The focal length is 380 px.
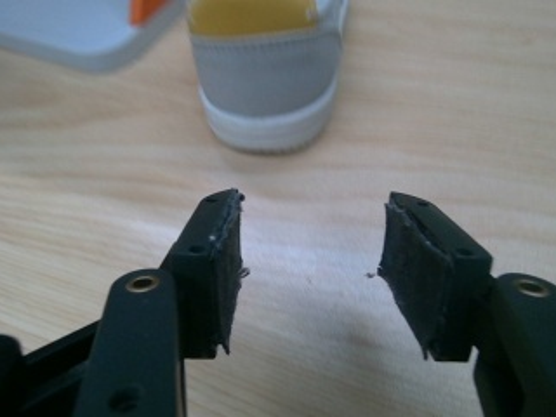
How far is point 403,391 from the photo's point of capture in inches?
4.53

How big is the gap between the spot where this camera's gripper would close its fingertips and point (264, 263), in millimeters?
35

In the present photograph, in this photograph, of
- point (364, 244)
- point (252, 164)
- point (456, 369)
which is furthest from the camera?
point (252, 164)

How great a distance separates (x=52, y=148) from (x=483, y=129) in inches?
7.91

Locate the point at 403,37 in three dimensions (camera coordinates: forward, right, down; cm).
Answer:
(20.8, 7.0, -9.5)

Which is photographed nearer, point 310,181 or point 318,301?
point 318,301

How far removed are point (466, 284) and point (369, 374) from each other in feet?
0.199

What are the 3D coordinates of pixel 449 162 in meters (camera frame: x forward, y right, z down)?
(0.160, 0.073, -0.020)

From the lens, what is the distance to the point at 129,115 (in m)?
0.189

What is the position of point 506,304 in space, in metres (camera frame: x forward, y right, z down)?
(0.064, 0.039, 0.017)

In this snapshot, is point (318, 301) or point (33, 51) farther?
point (33, 51)

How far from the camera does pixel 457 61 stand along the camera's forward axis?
195 mm

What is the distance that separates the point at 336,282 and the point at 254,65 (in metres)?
0.082

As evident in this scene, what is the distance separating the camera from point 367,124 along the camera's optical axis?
0.574 feet

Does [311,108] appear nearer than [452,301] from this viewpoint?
No

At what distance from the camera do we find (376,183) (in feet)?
0.515

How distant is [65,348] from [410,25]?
227mm

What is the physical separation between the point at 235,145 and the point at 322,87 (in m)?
0.045

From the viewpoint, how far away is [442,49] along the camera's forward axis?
20.1 cm

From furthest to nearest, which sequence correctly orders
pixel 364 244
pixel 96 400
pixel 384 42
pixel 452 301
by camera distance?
pixel 384 42, pixel 364 244, pixel 452 301, pixel 96 400

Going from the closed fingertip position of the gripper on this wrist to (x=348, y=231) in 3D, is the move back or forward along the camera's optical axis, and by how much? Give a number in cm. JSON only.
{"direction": "forward", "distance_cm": 3.3}

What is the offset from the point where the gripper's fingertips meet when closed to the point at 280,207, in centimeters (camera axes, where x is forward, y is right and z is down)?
(4.2, -0.9, -0.7)

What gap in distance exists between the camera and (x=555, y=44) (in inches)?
7.78

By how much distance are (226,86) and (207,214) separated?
7.0cm

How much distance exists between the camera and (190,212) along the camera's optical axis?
0.155m

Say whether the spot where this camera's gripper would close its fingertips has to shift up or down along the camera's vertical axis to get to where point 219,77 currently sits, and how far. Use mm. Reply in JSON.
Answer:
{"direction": "up", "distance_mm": 55}

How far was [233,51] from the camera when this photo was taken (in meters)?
0.130
